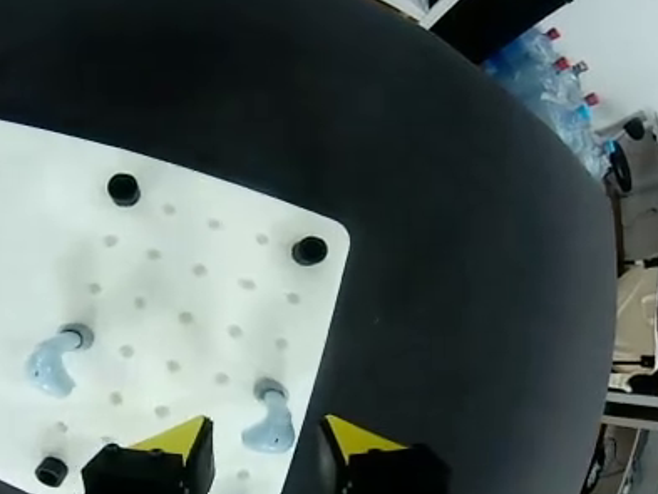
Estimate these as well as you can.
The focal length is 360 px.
[request] Guess how far the surface at (82, 340) is from the lens.
(A) 6 centimeters (B) 10 centimeters
[reply] B
[request] Which would the camera see as farther away: the surface at (30, 295) or the surface at (221, 25)?
(A) the surface at (30, 295) (B) the surface at (221, 25)
[reply] B
[request] What depth would a depth sensor at the camera report for the surface at (196, 317)?
(A) 7 centimeters (B) 13 centimeters
[reply] B
[request] What depth does the camera see the surface at (71, 236) at?
(A) 7 centimeters (B) 11 centimeters
[reply] B
[request] How much distance separates the camera from the surface at (4, 113)?
(A) 11 centimeters (B) 6 centimeters
[reply] A
[request] What's the z-distance of the surface at (35, 203) from the camera?
(A) 11 centimeters (B) 7 centimeters
[reply] A
